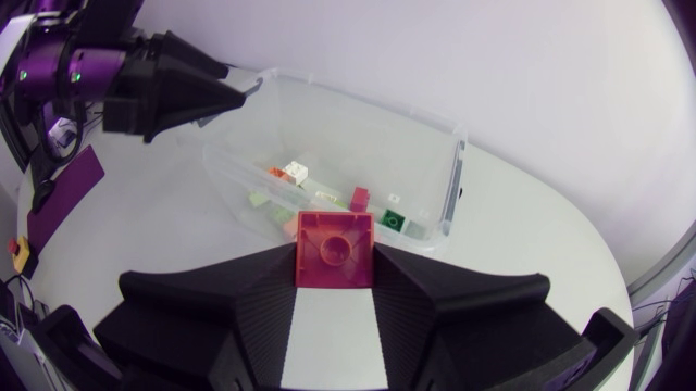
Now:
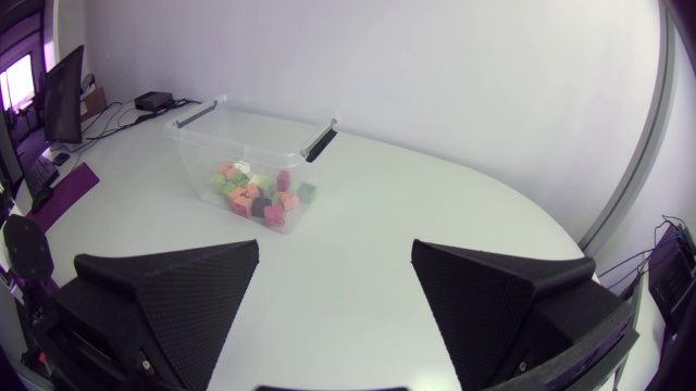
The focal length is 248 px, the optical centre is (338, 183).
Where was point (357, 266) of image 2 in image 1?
hidden
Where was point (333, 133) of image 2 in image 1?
[460, 164]
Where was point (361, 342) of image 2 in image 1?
out of view
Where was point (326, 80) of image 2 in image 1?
[405, 54]
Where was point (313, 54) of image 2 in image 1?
[391, 19]
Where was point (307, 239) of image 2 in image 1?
hidden
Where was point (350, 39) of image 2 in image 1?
[444, 8]
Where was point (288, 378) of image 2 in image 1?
out of view
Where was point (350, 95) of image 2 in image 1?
[435, 77]
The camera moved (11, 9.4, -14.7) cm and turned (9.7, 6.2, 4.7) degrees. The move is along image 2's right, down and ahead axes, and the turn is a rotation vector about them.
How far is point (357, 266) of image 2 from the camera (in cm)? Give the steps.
Same point in image 1: hidden, so can't triangulate
Estimated depth ≈ 38.2 cm
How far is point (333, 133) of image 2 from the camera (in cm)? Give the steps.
Same point in image 1: (460, 164)
Lens distortion: too large to triangulate
Estimated depth ≈ 40.4 cm
